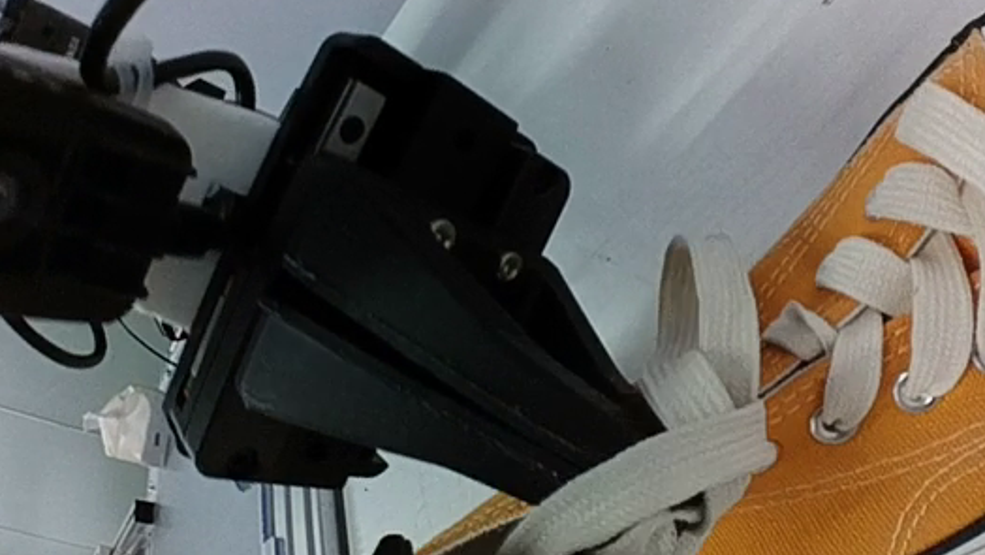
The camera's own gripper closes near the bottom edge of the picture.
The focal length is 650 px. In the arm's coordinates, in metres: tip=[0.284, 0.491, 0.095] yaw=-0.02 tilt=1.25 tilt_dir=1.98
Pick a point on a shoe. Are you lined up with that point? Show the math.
Shoe: pixel (912, 367)
Going straight down, the gripper lands at: (766, 549)
Gap right in the image ≈ 0.059 m
Gap up in the image ≈ 0.021 m
Image right, in the arm's axes = (cos(yaw), sin(yaw)) = (cos(-0.02), sin(-0.02)) = (1.000, -0.020)
Image up, in the arm's axes = (-sin(yaw), cos(yaw)) = (0.020, 1.000)
Move = gap right × image right + gap up × image up = 0.059 × (1.000, -0.020) + 0.021 × (0.020, 1.000) = (0.059, 0.020) m
Target = tip + move = (0.284, 0.491) + (0.059, 0.020) = (0.343, 0.511) m
Length of the move = √(0.059² + 0.020²) = 0.062 m
Lined up (within 0.02 m)? 0.062 ≥ 0.02, so no
